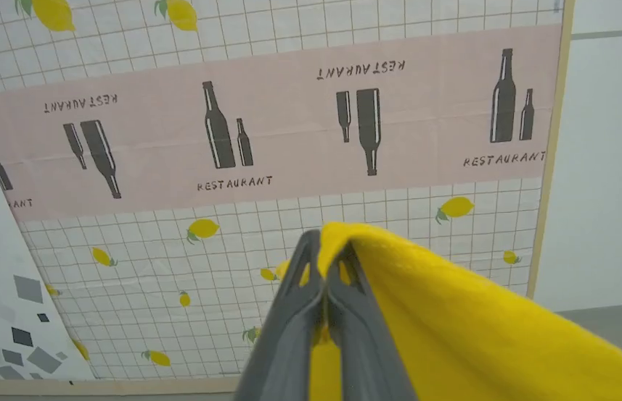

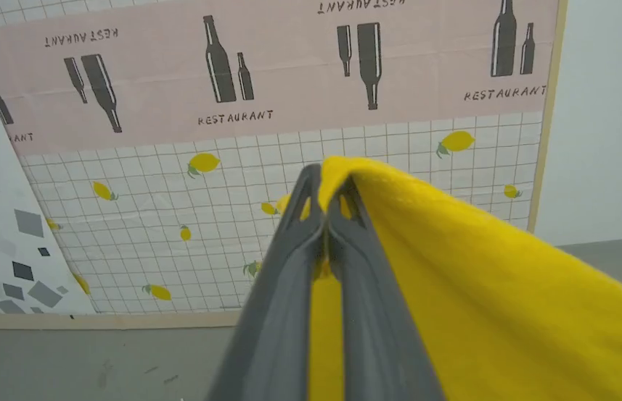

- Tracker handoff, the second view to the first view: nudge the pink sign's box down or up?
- Down
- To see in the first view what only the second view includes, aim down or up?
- Down
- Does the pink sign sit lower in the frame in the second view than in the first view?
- No
